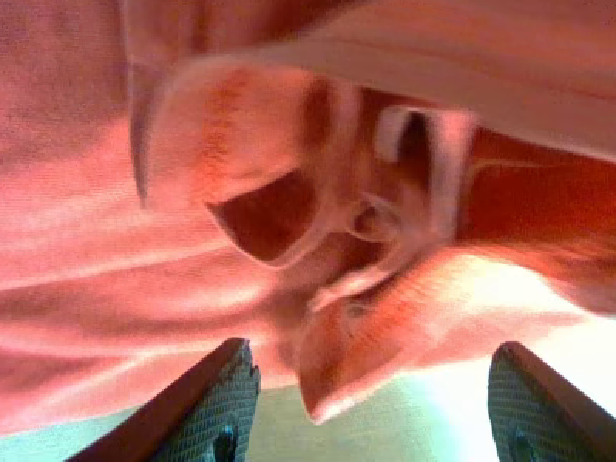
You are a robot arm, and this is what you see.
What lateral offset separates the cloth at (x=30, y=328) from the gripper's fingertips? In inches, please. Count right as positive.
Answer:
-4.4
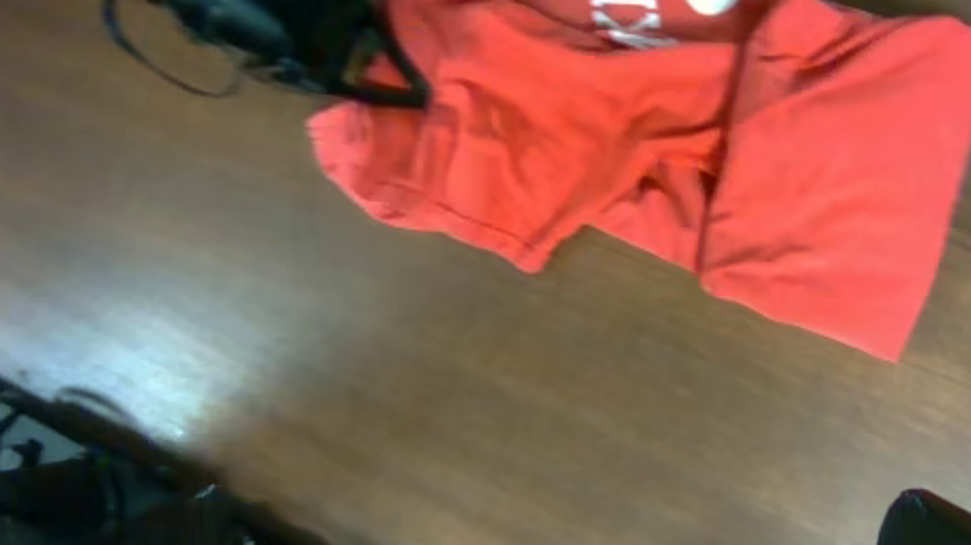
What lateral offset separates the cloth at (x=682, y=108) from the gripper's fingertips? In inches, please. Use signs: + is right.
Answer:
2.9
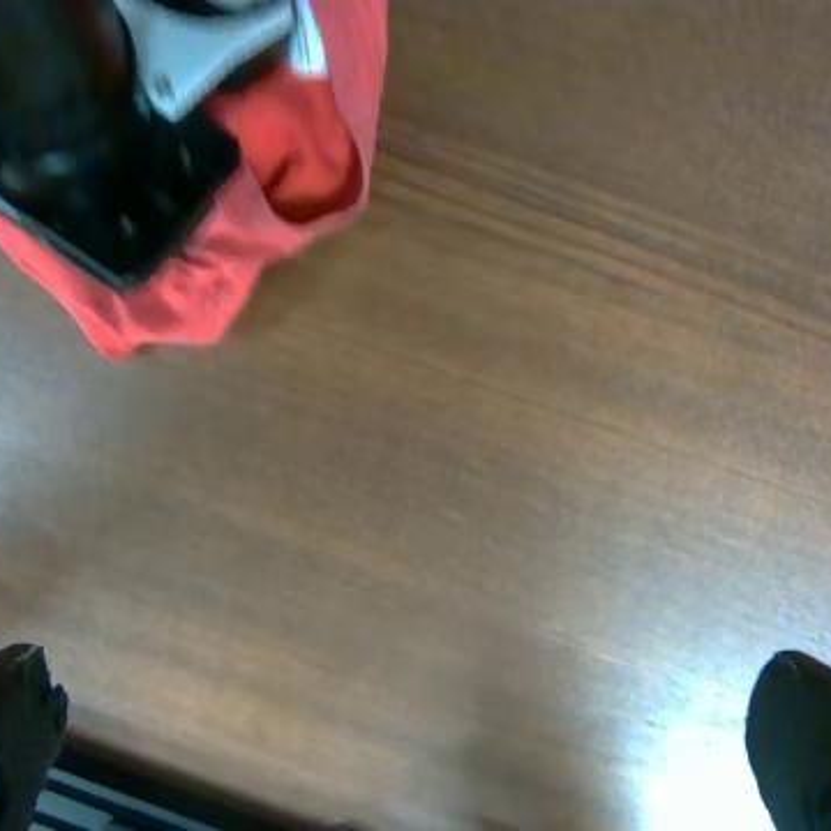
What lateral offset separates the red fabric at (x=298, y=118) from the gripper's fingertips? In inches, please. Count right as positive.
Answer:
-1.7
